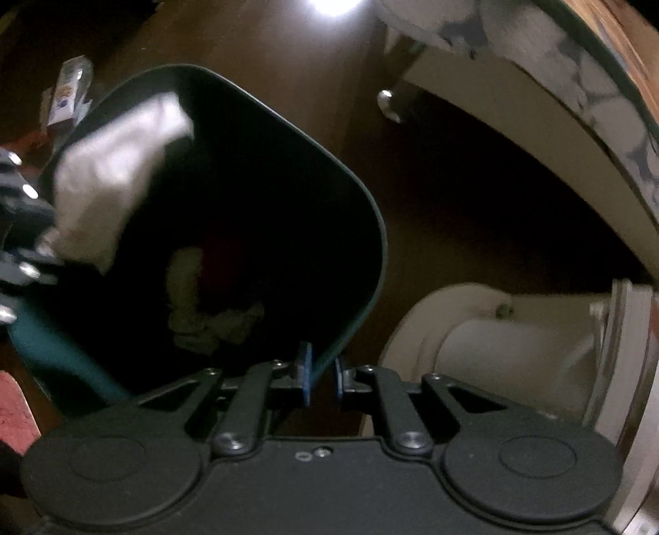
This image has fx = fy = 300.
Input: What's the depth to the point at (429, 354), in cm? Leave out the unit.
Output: 50.0
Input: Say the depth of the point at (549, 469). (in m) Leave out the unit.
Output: 0.040
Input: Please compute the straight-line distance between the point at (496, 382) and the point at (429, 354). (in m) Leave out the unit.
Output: 0.159
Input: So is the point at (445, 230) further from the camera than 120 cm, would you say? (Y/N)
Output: N
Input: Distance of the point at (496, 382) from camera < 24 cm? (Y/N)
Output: N
